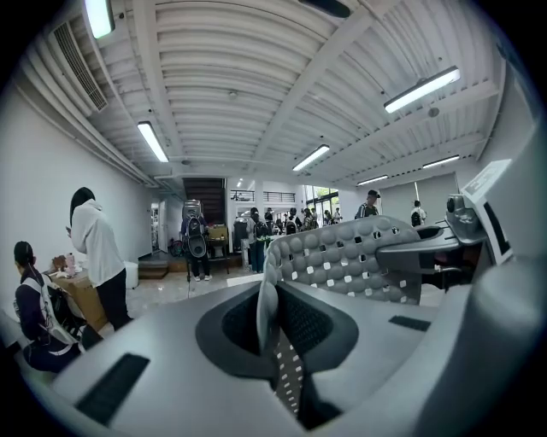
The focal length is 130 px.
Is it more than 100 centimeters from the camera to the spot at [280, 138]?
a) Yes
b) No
a
